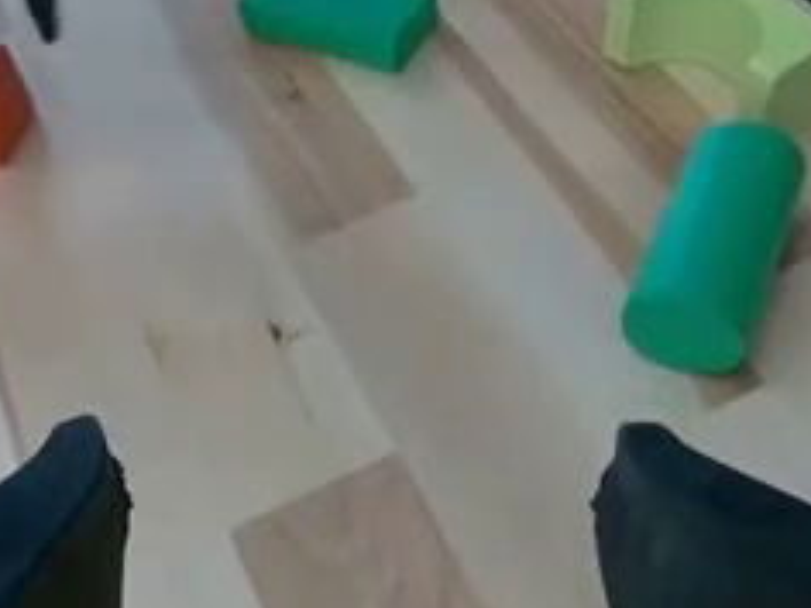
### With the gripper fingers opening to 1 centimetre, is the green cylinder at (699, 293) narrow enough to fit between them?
No.

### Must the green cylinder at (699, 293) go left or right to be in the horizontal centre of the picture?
Left.

